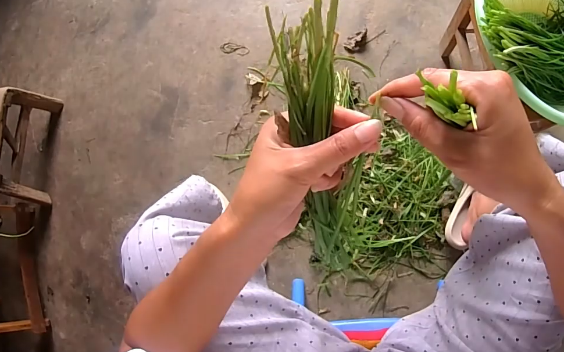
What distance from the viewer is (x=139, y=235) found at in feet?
1.288

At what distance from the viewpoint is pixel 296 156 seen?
0.240 m

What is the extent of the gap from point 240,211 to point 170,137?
0.712m

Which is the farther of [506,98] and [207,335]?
[207,335]

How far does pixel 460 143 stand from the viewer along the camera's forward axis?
195 millimetres

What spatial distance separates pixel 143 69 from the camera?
0.935 meters

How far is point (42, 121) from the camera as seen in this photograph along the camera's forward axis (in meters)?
0.969

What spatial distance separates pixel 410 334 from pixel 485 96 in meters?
0.415

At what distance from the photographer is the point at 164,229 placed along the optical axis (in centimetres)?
40.1

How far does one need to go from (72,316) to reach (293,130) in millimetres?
1078

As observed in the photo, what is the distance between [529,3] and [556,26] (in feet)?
0.232

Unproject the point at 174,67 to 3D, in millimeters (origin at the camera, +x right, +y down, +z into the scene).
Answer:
(-302, -287, 918)

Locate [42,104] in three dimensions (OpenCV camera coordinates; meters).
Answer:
(-0.756, -0.191, 0.921)

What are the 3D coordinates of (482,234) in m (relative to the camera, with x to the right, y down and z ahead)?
(0.271, 0.088, 0.433)

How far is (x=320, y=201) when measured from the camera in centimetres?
28.4

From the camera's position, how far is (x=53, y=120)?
3.204ft

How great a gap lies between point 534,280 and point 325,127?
11.82 inches

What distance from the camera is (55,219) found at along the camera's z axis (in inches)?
37.18

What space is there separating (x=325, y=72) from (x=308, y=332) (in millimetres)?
375
